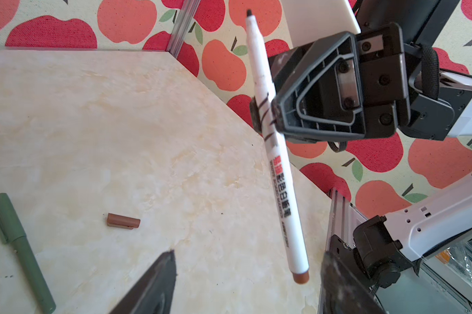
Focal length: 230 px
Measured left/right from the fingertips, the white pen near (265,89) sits 0.8 cm to the right.
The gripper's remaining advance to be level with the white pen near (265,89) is 4.3 cm.
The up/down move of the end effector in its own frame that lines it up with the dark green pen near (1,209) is 9.7 cm down.
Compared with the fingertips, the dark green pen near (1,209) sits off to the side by 26.9 cm to the left.
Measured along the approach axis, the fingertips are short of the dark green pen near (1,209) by 12.4 cm.
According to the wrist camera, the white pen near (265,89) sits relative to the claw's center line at 5.6 cm up.
